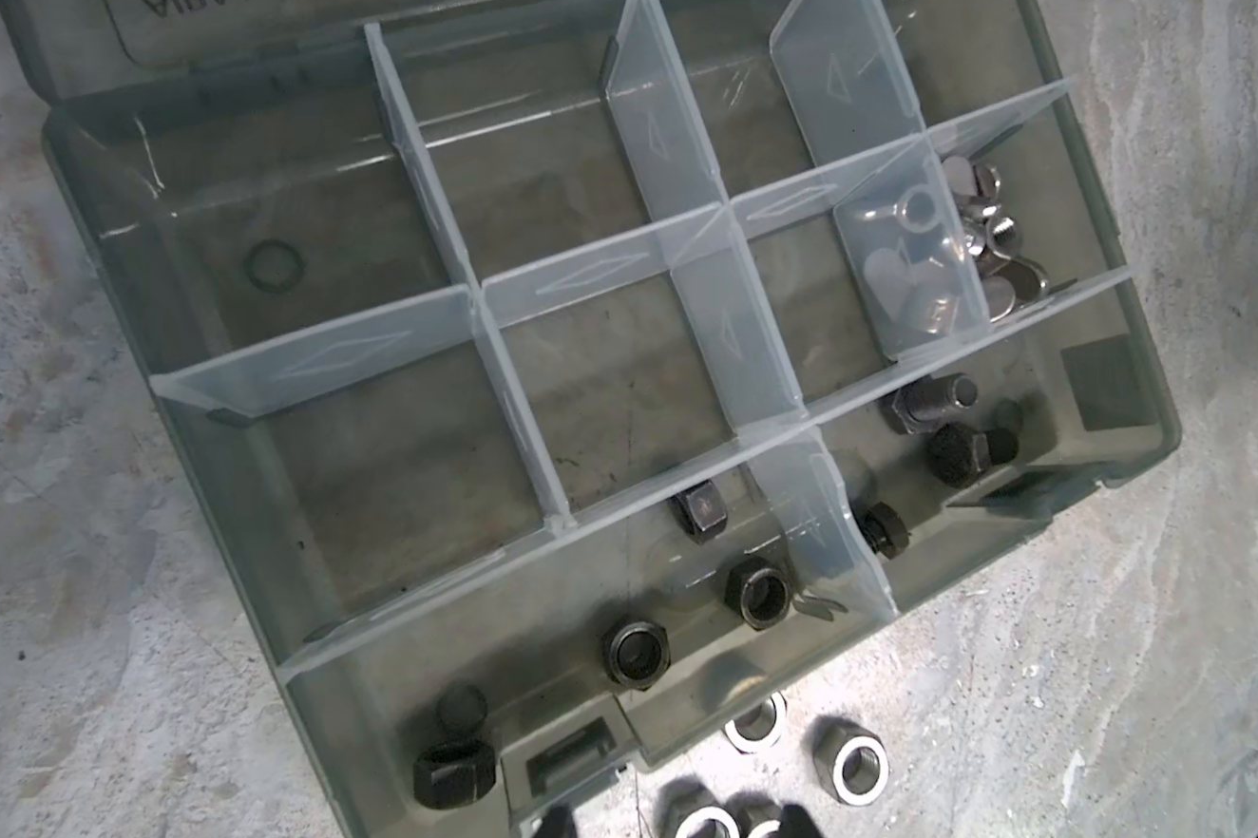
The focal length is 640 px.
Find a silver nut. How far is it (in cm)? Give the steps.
Pixel: (851, 754)
Endpoints: (816, 744), (886, 784)
Size in pixels = √((886 − 816)² + (784 − 744)²) = 81 px
Real size ≈ 2.9 cm
Depth = focal length × real size ÷ size in pixels = 640 × 2.9 ÷ 81 = 22.9 cm
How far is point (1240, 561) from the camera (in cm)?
31.3
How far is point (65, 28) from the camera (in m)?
0.167
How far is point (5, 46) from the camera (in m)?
0.181
